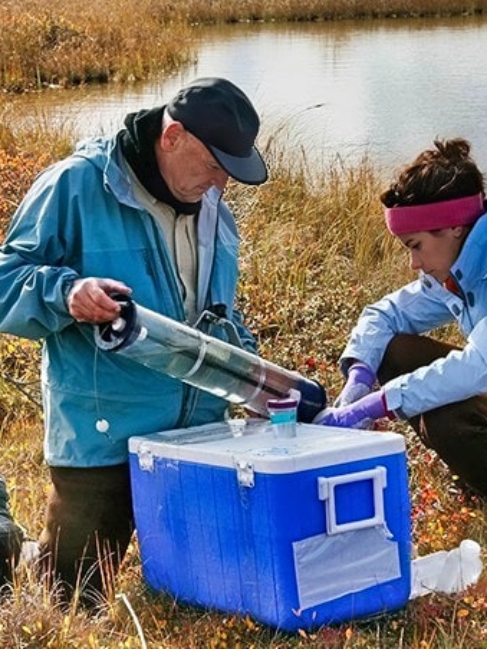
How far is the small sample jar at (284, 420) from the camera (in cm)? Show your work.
Opposite edges: (282, 399), (282, 438)
Real size ≈ 9.6 cm
Size in pixels = 438 − 399 = 39 px
Focal length ≈ 2210 px
Distance from the camera = focal length × real size / size in pixels = 2210 × 9.6 / 39 = 544.0 cm
